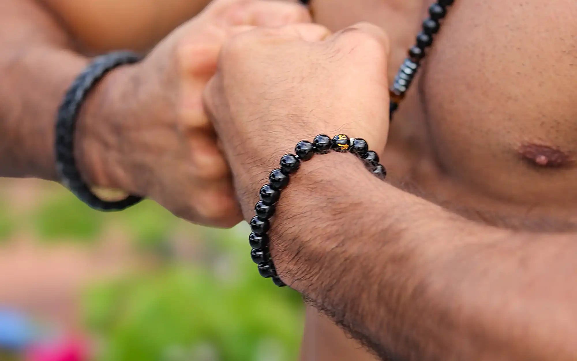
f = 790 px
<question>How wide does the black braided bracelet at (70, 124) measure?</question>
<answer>I'd say 7 centimeters.</answer>
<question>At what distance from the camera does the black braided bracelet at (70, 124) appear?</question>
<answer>Roughly 37 centimeters.</answer>
